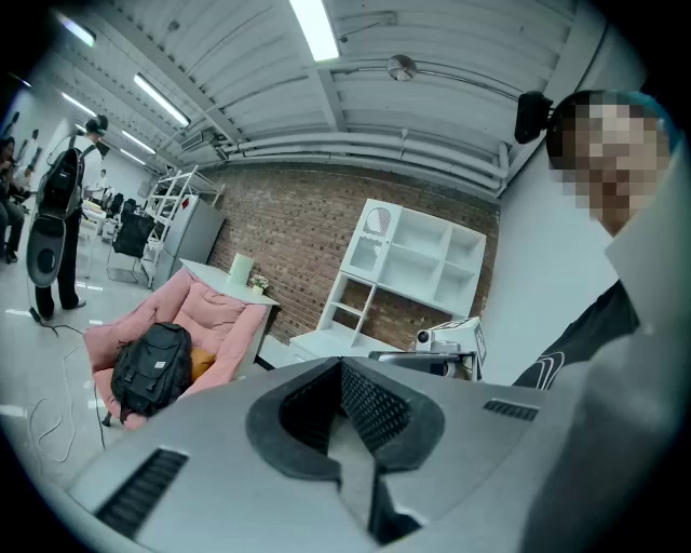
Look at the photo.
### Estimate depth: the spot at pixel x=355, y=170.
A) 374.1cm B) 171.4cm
B)

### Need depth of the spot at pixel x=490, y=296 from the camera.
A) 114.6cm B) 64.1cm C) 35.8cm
A)

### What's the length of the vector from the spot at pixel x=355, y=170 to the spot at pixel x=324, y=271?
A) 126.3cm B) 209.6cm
A)

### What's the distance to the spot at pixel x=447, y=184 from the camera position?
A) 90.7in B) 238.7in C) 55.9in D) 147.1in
C)

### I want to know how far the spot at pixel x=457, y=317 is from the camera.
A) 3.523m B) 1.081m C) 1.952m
B)

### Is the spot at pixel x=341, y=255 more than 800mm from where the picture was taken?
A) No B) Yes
B)

